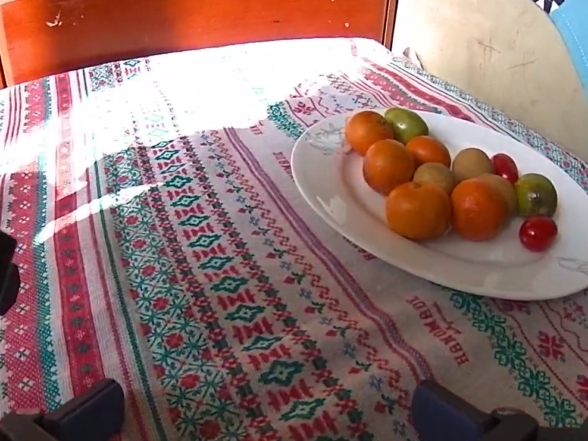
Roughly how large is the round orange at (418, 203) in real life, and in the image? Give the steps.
Physical size ≈ 2.8 cm
Endpoints: (415, 241), (420, 182)
Size in the image = √((420 - 415)² + (241 - 182)²) = 59 px
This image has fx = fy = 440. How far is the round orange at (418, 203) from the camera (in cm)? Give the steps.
Depth = focal length × physical size / size in the image = 440 × 2.8 / 59 = 20.9 cm
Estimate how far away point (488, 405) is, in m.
0.147
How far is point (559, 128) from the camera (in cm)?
30.1
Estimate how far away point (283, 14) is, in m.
0.408
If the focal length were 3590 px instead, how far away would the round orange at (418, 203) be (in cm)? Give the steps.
Depth = focal length × physical size / size in the image = 3590 × 2.8 / 59 = 170.4 cm
